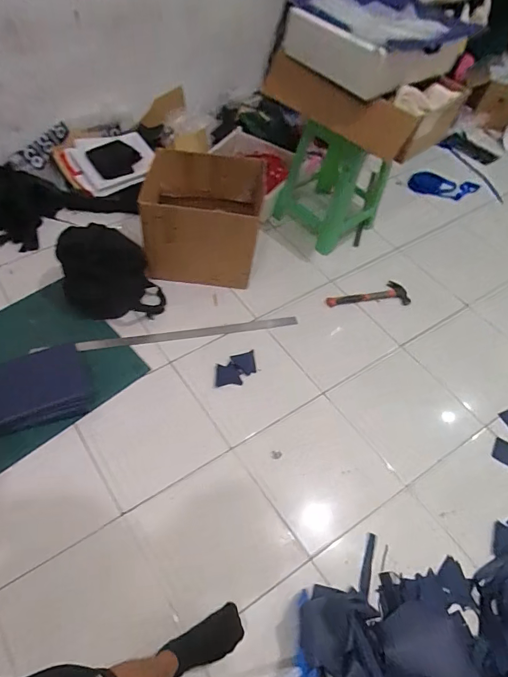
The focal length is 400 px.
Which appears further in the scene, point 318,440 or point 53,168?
point 53,168

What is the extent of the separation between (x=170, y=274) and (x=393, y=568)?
126.5 cm

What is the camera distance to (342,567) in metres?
1.097

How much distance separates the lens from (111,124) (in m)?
1.891

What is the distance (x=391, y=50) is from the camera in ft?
4.225

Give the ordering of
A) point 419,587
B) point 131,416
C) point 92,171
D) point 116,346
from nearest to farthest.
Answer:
point 419,587 < point 131,416 < point 116,346 < point 92,171

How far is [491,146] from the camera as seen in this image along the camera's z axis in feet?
7.990

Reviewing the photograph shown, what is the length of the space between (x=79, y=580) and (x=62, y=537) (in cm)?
13.3

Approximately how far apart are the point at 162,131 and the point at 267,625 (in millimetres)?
2106

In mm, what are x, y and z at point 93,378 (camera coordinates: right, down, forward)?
(-572, 144, 1346)

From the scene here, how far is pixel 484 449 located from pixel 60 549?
1388 mm

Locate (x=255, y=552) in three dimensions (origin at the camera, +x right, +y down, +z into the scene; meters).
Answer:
(0.003, 0.634, 1.114)

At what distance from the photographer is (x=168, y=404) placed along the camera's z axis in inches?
53.68

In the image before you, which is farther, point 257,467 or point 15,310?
point 15,310

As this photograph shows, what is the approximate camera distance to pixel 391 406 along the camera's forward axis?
1.469m

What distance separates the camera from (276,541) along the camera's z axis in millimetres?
1135

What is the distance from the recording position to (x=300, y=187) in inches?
77.33

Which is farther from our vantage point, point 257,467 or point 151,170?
point 151,170

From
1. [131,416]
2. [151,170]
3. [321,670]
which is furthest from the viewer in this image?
[151,170]

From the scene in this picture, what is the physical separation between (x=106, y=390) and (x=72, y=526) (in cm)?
46.5

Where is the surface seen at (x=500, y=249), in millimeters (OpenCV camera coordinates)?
(1072, -371, 1989)

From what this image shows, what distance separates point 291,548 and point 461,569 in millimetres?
481

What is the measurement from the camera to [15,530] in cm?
104.0
